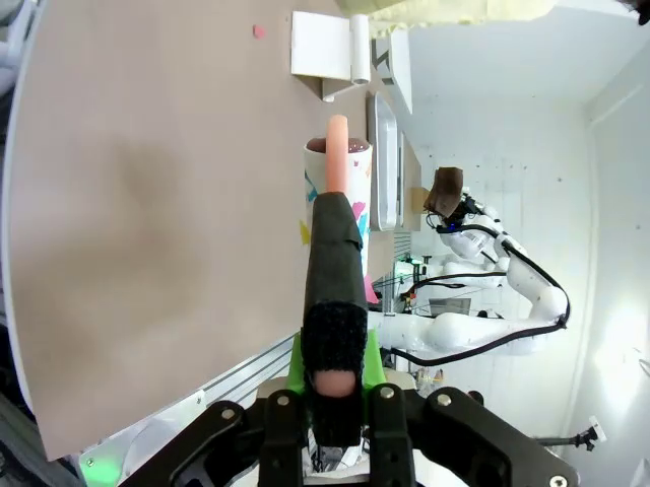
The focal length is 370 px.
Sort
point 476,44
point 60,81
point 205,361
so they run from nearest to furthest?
point 60,81, point 205,361, point 476,44

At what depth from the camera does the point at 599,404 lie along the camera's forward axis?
8.765 ft

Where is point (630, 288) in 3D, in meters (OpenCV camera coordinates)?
(2.599, 0.227, 2.451)

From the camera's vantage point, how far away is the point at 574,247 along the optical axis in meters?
3.49

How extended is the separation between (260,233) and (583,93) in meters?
4.29

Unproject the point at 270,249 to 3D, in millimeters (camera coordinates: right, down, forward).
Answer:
(-73, -16, 431)

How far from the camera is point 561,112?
343.9cm

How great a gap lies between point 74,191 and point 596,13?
3.31 metres

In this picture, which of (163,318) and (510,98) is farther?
(510,98)

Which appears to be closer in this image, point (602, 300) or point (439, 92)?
point (602, 300)

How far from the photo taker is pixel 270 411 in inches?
4.01

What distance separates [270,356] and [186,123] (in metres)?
0.55

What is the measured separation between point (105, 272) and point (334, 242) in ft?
0.56

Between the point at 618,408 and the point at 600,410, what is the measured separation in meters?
0.37

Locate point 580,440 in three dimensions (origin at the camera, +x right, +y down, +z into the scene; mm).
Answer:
(511, 367, 570)

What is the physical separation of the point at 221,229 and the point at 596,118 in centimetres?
446.4

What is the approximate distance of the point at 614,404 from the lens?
2.35 meters

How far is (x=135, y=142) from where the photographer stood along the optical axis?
0.23 m

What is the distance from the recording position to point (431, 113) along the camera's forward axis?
3.98 meters

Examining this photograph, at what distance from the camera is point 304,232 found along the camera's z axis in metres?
0.51

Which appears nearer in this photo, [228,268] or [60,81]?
[60,81]

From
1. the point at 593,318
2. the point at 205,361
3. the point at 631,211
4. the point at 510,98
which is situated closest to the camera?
the point at 205,361

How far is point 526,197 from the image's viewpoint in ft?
11.99
